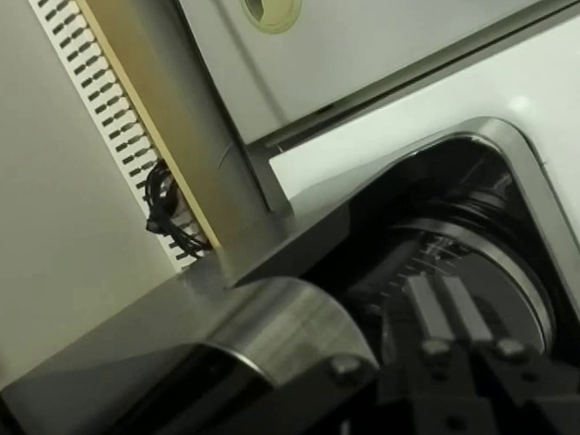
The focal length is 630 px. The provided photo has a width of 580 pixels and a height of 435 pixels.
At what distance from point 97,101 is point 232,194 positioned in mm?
149

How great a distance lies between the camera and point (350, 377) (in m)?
0.114

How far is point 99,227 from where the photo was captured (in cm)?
58.2

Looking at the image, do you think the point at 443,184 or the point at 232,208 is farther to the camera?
the point at 232,208

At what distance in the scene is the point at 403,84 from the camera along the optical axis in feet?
1.925

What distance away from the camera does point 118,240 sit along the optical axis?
0.592 meters

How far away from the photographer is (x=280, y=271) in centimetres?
28.1

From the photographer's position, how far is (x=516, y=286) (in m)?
0.340

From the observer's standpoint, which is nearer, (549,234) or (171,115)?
(549,234)

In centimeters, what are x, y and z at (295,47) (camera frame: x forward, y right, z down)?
(63.1, 0.6, -16.6)

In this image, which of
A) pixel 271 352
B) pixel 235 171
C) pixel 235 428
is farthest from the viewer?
pixel 235 171

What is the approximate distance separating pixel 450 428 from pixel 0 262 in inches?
19.32

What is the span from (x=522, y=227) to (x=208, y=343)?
23.1 centimetres

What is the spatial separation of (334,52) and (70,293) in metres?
0.325

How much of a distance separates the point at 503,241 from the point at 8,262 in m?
0.385

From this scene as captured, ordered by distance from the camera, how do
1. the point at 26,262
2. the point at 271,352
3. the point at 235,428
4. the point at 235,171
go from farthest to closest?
the point at 235,171
the point at 26,262
the point at 271,352
the point at 235,428

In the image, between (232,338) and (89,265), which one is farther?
(89,265)

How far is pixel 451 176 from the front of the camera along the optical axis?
0.378 metres

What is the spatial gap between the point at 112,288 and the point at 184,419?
41.6cm

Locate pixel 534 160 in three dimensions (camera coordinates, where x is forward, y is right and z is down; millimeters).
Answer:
(374, 147, -34)

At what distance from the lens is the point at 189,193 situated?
579 mm

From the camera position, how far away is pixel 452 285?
6.43 inches

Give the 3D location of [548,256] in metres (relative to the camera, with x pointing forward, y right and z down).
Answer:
(0.354, 0.149, 0.022)
